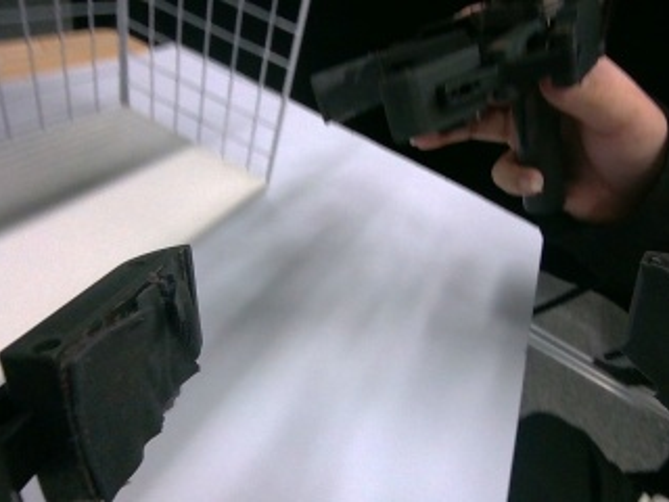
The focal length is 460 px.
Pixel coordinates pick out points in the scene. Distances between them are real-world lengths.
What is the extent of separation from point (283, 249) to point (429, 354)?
135 mm

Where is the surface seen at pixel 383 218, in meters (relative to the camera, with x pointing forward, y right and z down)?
(0.425, 0.047, -0.030)

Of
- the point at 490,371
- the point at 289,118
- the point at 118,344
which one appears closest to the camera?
the point at 118,344

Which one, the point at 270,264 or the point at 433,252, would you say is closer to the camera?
the point at 270,264

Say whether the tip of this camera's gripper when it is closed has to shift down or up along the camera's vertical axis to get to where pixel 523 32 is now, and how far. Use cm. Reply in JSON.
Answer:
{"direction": "up", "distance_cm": 9.6}

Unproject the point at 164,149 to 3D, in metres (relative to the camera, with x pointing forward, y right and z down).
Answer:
(0.383, -0.139, -0.083)

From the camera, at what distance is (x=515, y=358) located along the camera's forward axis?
335mm

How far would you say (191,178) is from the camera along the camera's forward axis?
14.36 inches

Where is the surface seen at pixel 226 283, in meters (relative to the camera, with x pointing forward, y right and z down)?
(0.314, -0.072, 0.022)

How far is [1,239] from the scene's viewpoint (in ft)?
0.90

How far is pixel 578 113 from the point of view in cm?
21.5

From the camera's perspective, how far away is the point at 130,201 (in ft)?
1.07

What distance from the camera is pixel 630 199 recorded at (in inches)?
9.95

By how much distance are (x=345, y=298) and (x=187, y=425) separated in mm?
140

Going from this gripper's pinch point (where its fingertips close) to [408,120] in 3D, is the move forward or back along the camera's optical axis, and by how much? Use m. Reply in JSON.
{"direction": "forward", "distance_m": 0.052}

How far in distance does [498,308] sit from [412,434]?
15.4 cm

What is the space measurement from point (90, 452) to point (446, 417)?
25.4cm

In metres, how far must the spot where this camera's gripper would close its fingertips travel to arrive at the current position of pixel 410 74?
0.08

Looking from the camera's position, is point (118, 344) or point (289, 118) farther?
point (289, 118)

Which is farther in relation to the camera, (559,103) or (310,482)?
(310,482)

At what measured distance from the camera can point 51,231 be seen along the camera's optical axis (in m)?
0.29

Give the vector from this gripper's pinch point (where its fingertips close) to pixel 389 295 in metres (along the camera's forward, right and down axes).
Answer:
(0.238, 0.025, 0.027)

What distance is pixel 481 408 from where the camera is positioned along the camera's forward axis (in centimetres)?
29.3

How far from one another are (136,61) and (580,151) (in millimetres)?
467

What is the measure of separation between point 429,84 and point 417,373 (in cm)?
20.1

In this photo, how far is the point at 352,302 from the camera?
334 mm

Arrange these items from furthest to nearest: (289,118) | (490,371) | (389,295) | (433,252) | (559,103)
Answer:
(289,118)
(433,252)
(389,295)
(490,371)
(559,103)
